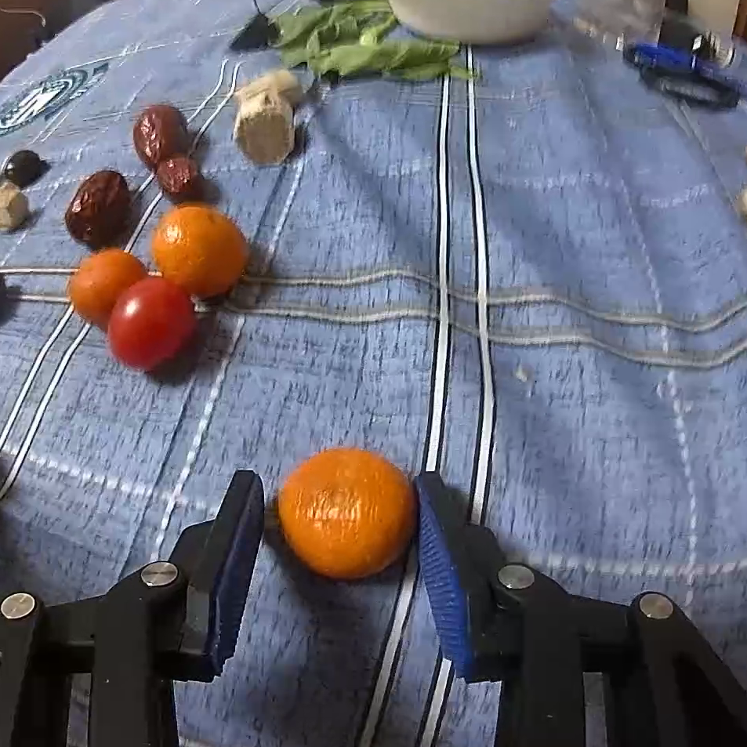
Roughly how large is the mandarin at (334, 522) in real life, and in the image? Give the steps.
True span: about 3.1 cm
Edge pixels: (292, 551), (405, 474)
Apparent span = sqrt((405 - 292)^2 + (551 - 474)^2) = 137 px
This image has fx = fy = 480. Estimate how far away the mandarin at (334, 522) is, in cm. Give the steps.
Distance from the camera = focal length * true span / apparent span = 480 * 3.1 / 137 = 10.9 cm
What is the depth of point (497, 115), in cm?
21.4
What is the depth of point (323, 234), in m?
0.179
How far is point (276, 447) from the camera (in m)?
0.137
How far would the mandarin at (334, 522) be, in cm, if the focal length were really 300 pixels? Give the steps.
Distance from the camera = focal length * true span / apparent span = 300 * 3.1 / 137 = 6.8 cm
